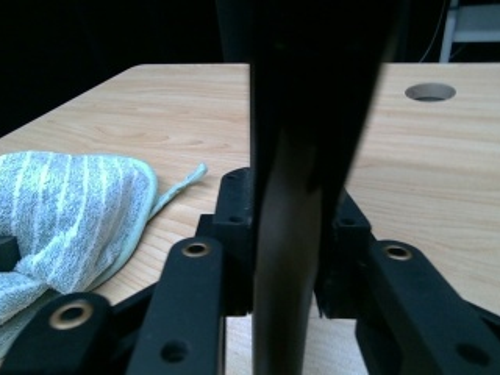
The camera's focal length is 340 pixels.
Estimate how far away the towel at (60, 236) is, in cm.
22.3
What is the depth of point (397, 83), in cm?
39.4
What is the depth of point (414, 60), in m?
1.591
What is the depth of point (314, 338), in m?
0.178
